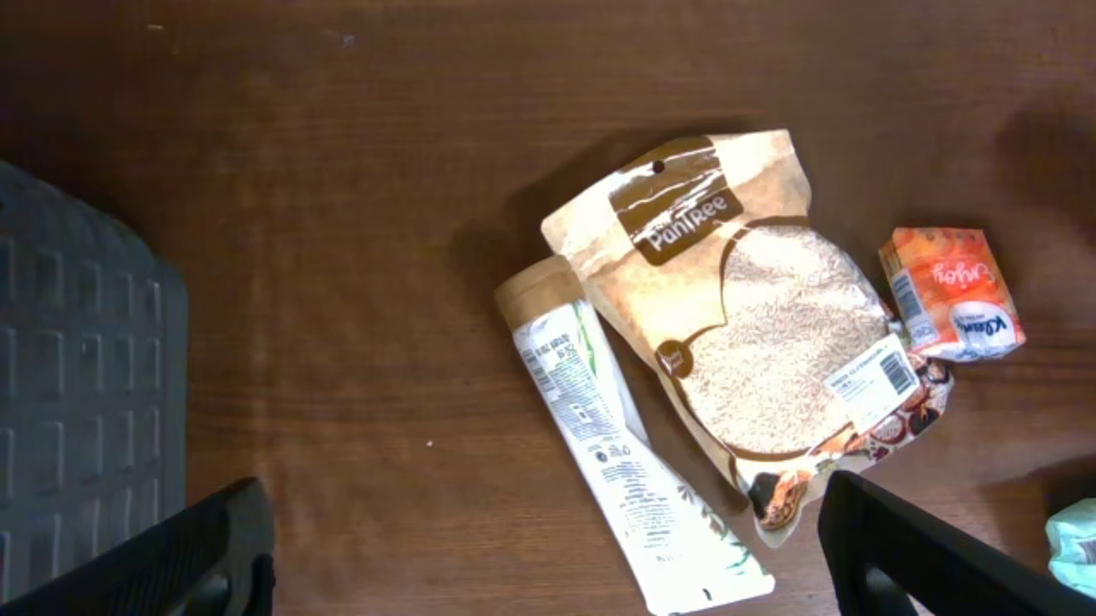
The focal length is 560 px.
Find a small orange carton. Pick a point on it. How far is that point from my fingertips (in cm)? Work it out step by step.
Where the fingertips would meet: at (542, 507), depth ~ 9.5 cm
Small orange carton: at (949, 290), depth ~ 31.2 cm
Ahead = object depth - fingertip depth = 31.2 - 9.5 = 21.7 cm
Right of the fingertips ~ 22.8 cm
Down from the fingertips ~ -4.5 cm
Straight-line distance = sqrt(ahead**2 + right**2 + down**2) = sqrt(21.7**2 + 22.8**2 + (-4.5)**2) = 31.8 cm
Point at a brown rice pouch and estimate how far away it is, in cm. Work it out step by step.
Location: (740, 302)
Opposite edges: (646, 157), (868, 464)
Span in the image = sqrt((868 - 646)**2 + (464 - 157)**2) = 379 px
True span ~ 22.3 cm
Depth = focal length * true span / span in the image = 560 * 22.3 / 379 = 32.9 cm
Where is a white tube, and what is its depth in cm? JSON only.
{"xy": [697, 572], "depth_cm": 30.1}
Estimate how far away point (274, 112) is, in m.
0.362
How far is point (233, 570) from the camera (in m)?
0.084
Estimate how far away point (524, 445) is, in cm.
33.8
